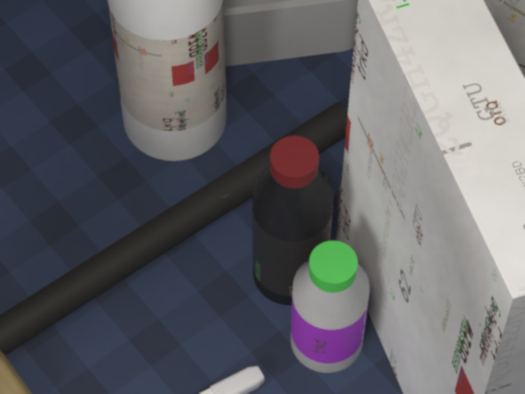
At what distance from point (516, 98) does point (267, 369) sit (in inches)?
12.83

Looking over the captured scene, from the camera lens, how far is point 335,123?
47.01 inches

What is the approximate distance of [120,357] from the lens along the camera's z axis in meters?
1.128

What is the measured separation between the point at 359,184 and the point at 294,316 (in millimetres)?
99

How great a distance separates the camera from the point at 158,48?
108.5 cm

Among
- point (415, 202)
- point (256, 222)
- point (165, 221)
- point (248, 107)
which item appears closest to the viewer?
point (415, 202)

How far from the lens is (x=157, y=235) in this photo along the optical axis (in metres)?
1.147

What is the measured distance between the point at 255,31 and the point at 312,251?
0.773 ft

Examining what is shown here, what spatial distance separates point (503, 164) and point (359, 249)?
267mm

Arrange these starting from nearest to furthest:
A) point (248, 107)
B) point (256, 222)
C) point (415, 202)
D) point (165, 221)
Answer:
point (415, 202)
point (256, 222)
point (165, 221)
point (248, 107)

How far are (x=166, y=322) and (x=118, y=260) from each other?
54 millimetres

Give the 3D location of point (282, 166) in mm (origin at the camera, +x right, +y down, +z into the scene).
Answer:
(12, -19, 1024)

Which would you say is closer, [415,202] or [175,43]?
[415,202]

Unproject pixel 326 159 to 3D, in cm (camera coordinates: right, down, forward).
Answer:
(4.6, -2.7, 120.7)

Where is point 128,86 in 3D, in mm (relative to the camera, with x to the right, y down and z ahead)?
(-92, -76, 1145)

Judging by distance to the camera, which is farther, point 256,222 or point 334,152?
point 334,152

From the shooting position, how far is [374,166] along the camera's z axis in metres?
1.007

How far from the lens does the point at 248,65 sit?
4.094ft

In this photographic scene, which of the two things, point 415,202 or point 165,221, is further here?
point 165,221

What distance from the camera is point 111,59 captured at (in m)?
1.250

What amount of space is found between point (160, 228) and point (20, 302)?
108 mm

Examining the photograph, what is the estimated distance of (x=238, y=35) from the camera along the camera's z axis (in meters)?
1.216

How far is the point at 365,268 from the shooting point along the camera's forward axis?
3.654 feet
